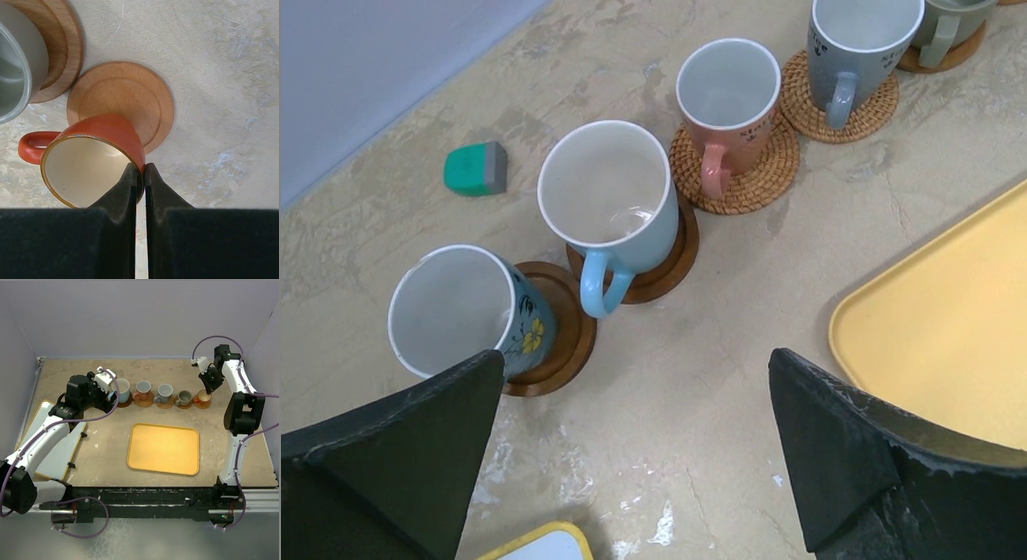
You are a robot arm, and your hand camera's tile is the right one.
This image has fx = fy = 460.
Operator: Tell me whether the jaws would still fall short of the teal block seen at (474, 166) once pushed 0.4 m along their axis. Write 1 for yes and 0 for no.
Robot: 0
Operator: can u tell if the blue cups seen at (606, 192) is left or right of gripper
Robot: Left, I think.
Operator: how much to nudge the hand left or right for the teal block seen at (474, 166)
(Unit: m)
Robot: Maybe 0.153 m to the left.
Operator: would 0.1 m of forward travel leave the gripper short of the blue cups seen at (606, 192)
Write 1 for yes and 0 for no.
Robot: 1
